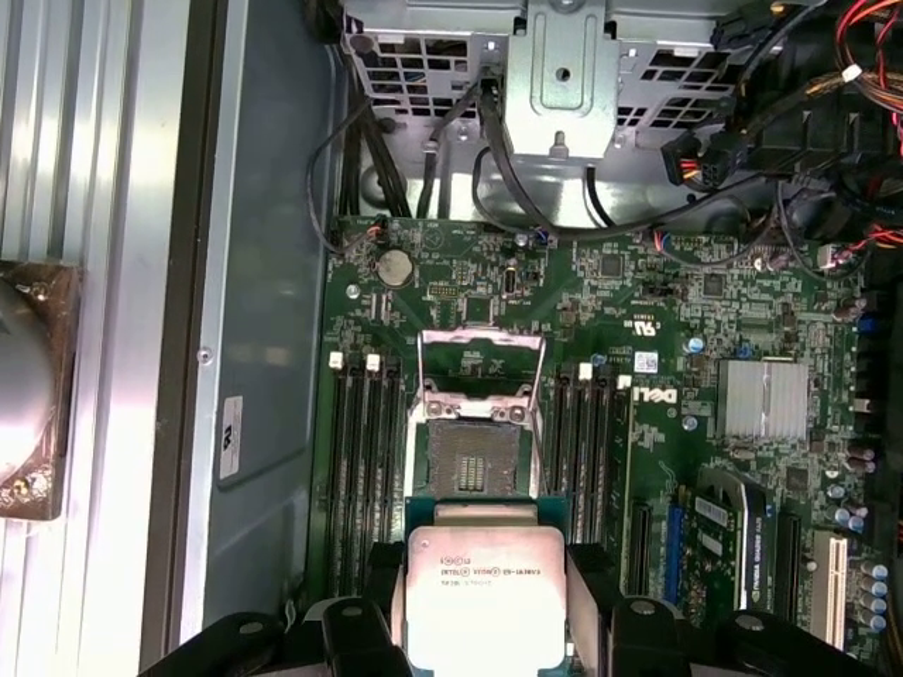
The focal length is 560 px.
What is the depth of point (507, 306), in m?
0.319
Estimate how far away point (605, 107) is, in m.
0.238
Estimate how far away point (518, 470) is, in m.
0.314
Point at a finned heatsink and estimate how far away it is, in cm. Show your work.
Position in the image: (762, 397)
Opposite edges: (719, 398), (808, 402)
Size in the image = sqrt((808 - 719)^2 + (402 - 398)^2) = 89 px
Physical size: about 4.6 cm
Depth = focal length * physical size / size in the image = 560 * 4.6 / 89 = 28.9 cm
